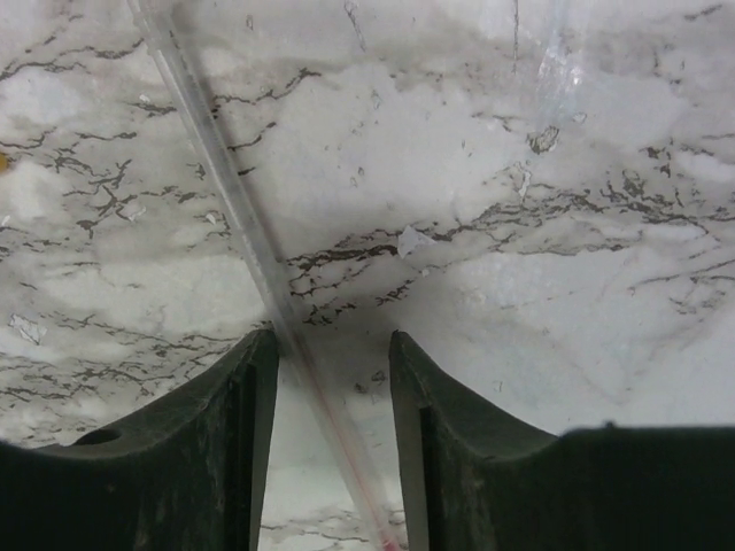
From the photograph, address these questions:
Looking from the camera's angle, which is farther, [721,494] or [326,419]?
[326,419]

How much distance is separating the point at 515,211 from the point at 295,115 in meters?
0.064

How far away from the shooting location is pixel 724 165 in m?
0.132

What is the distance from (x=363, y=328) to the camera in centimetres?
15.0

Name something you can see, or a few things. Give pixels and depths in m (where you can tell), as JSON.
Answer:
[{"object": "thin clear rod", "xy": [239, 218]}, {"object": "marble table", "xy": [606, 287], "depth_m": 0.145}]

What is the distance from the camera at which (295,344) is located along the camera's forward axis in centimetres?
15.3

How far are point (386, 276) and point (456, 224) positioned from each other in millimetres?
24

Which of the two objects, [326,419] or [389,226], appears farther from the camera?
[326,419]

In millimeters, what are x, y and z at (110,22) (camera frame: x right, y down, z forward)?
(-64, -63, 121)

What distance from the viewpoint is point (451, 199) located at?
136 mm

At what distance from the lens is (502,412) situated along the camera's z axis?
0.085 metres

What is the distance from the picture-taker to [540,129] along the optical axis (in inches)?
5.10

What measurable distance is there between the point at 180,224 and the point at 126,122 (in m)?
0.030

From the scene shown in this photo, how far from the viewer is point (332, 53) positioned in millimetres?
124

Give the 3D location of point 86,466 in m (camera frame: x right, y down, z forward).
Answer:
(-0.025, 0.017, 0.043)

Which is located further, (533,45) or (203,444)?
(533,45)

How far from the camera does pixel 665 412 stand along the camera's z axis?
0.159 m

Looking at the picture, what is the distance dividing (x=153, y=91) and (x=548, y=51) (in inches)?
3.94
